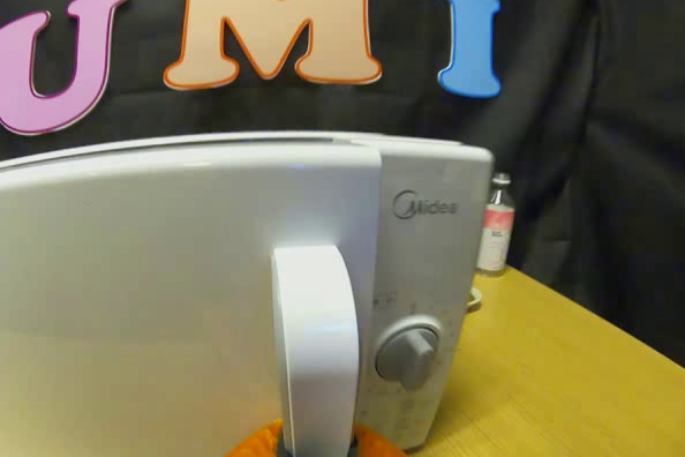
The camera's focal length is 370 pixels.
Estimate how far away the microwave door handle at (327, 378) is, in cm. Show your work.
Physical size ≈ 2.0 cm
Opposite edges: (284, 381), (358, 377)
Size in the image = √((358 - 284)² + (381 - 377)²) = 74 px
Depth = focal length × physical size / size in the image = 370 × 2.0 / 74 = 10.0 cm
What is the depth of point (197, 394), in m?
0.131
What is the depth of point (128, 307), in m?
0.111
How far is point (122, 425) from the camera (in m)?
0.133
